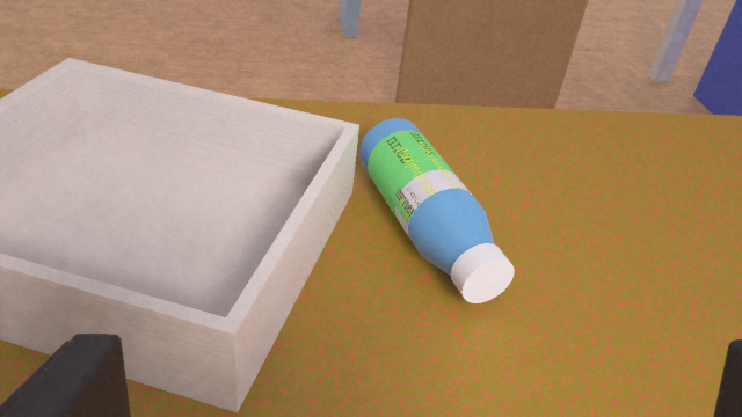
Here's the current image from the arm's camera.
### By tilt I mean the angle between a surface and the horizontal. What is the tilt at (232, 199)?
0°

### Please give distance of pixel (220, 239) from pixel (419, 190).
4.5 inches

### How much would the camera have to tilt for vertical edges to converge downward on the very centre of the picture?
53°

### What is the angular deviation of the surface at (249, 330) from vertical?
0°

